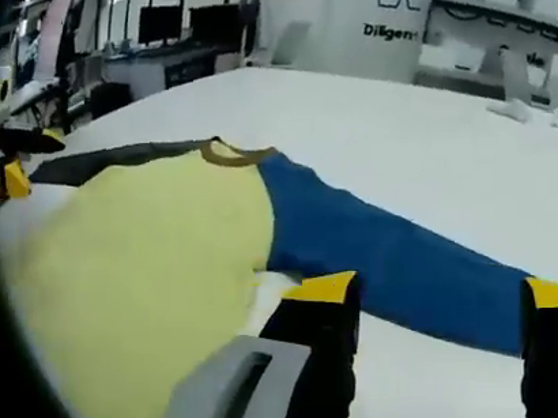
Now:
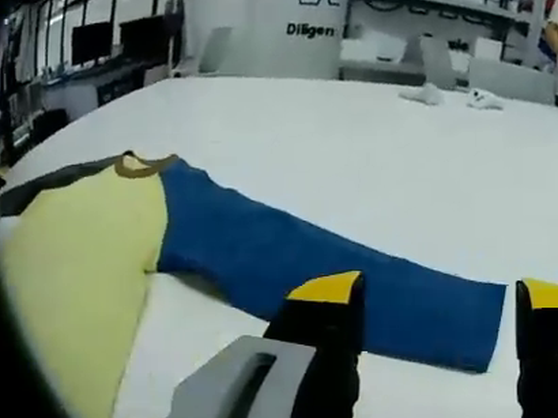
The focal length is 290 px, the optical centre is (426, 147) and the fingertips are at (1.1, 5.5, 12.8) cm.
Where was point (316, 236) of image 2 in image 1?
[433, 242]
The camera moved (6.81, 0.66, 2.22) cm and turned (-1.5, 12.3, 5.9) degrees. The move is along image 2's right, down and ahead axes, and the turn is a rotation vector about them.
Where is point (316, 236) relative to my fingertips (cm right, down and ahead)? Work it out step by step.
Match in image 1: (433, 242)
Lens distortion: too large to triangulate
Estimated depth ≈ 25.3 cm
Right of the camera ≈ -10.5 cm
Down from the camera ≈ 8.4 cm
From the fingertips = (right, down, depth) − fingertips = (-10.5, 8.4, 25.3) − (1.1, 5.5, 12.8) = (-11.6, 2.9, 12.5) cm
Between the fingers? no
